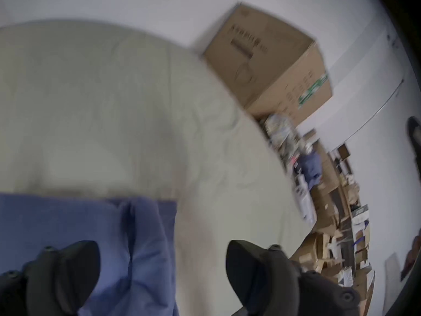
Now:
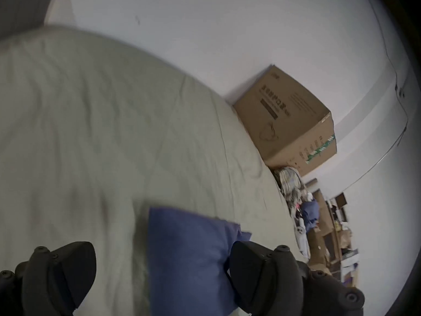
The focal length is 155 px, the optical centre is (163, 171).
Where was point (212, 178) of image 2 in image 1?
[133, 135]
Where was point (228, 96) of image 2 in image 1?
[194, 46]
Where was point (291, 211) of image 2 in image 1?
[287, 168]
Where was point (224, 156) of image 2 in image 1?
[167, 105]
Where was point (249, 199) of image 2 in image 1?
[210, 157]
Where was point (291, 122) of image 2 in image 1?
[270, 58]
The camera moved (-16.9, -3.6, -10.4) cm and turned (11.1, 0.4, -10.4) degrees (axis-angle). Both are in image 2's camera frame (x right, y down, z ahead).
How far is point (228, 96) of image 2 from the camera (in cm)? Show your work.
Match in image 1: (194, 46)
Lens distortion: too large to triangulate
Depth by eye ≈ 106.1 cm
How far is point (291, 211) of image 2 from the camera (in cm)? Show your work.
Match in image 1: (287, 168)
Lens distortion: too large to triangulate
Depth by eye ≈ 64.3 cm
